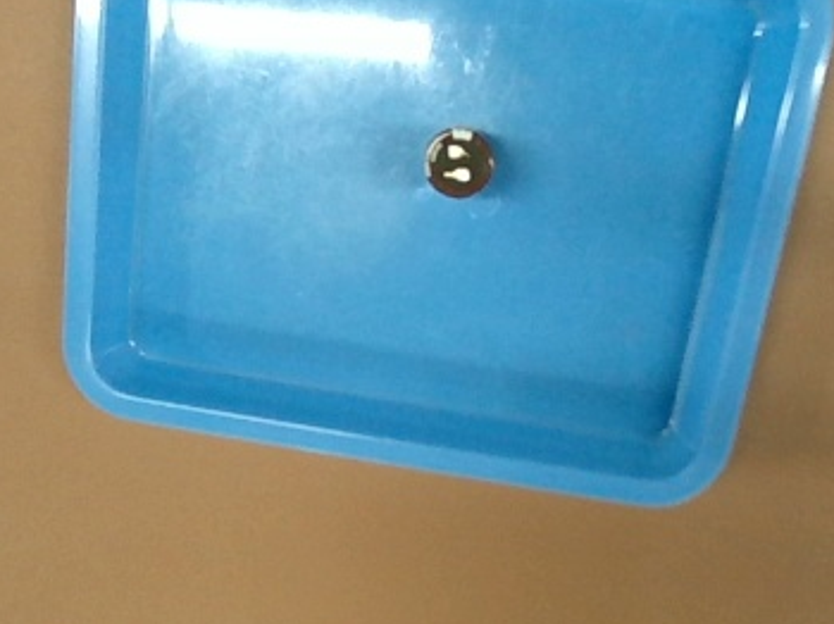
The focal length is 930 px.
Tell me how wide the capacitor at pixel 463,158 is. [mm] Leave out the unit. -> 30
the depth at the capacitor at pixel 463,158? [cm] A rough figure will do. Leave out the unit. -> 40
